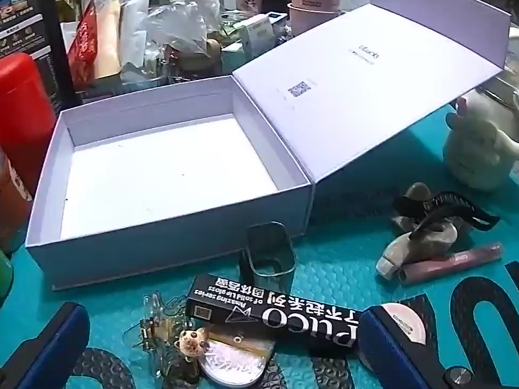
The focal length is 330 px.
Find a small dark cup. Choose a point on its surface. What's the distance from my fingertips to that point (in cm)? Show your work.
Where the fingertips would meet: pixel (219, 295), depth ≈ 13.1 cm
Small dark cup: pixel (267, 250), depth ≈ 22.4 cm
Forward = object depth - fingertip depth = 22.4 - 13.1 = 9.3 cm
Right of the fingertips ≈ 3.3 cm
Down from the fingertips ≈ -0.7 cm
Distance = √(forward² + right² + down²) = √(9.3² + 3.3² + (-0.7)²) = 9.9 cm
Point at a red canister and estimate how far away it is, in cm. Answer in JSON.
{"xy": [10, 112], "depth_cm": 27.2}
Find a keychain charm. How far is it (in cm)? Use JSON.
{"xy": [190, 343], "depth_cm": 18.4}
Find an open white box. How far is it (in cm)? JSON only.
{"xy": [169, 176], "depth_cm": 33.9}
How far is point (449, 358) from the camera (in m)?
0.181
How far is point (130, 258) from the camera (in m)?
0.242
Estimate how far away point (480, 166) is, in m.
0.269
